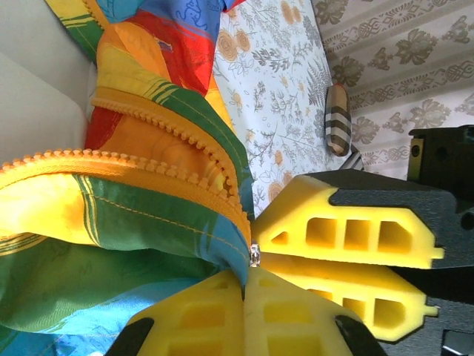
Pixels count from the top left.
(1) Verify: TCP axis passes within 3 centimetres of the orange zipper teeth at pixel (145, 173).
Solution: No.
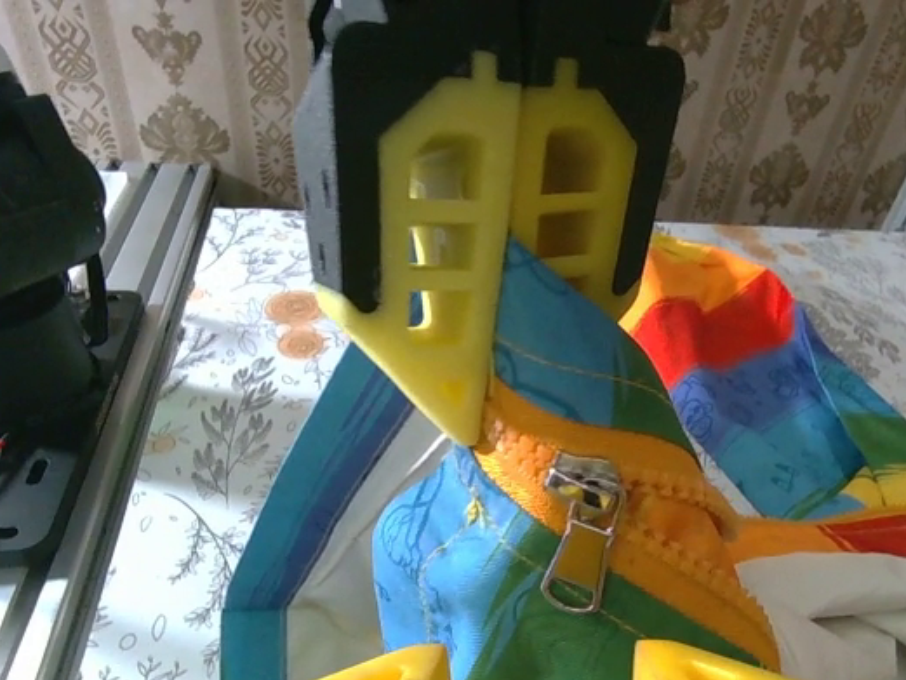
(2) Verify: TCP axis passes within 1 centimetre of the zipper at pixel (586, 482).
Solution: No.
